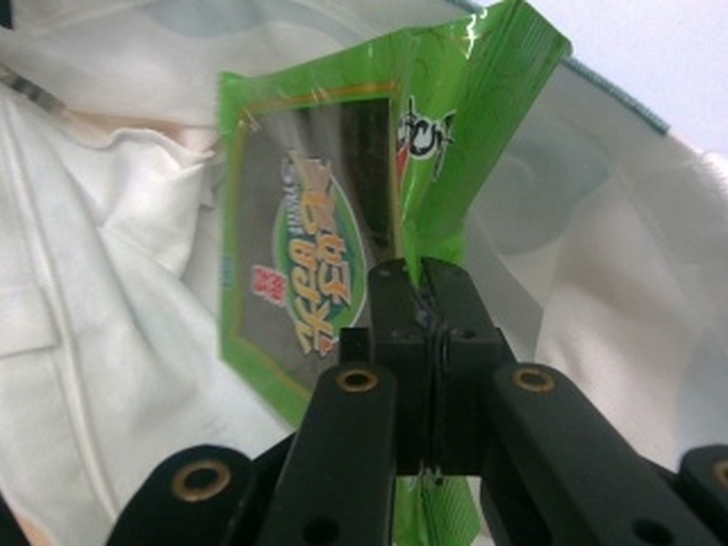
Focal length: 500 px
In this picture, how far from the camera is the packet at (310,228), in inches? Reply in plain English.
About 5.6 inches.
In this picture, how far from the camera is the spot at (19,226), in inches? Reply in plain English.
About 7.7 inches.
In this picture, how far from the camera is the spot at (651,403), in inches? Reply in plain English.
About 6.2 inches.
